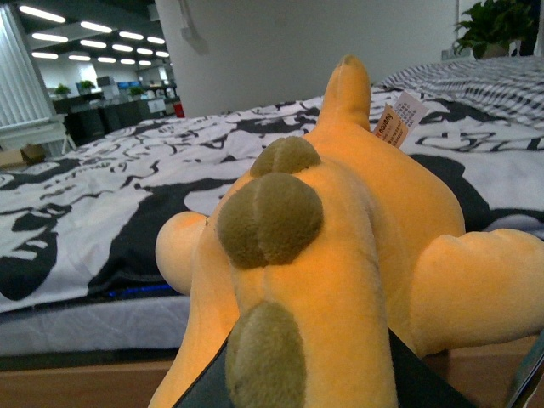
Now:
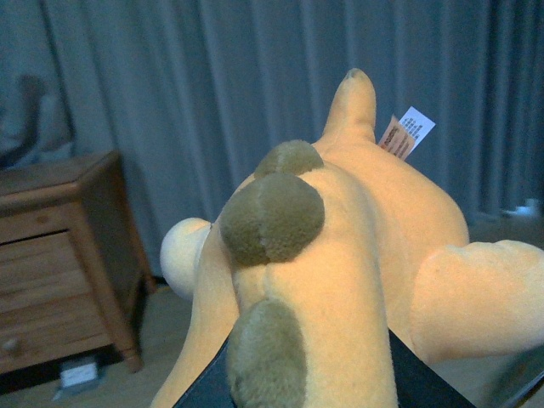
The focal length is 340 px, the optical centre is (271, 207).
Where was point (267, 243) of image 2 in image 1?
moved
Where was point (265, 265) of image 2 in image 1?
moved
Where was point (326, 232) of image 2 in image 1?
moved
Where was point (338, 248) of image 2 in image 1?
moved
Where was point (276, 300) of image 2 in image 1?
moved
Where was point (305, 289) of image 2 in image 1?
moved
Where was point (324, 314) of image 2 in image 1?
moved
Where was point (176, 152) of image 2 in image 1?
hidden
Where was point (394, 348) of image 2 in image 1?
on the gripper
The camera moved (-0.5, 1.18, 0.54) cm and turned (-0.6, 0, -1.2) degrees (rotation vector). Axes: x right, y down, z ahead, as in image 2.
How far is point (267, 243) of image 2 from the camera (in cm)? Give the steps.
In image 1: it moved, so can't triangulate
Estimated depth ~ 7.2 cm
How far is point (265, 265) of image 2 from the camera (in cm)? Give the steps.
In image 1: it moved, so can't triangulate
Estimated depth ~ 7.6 cm
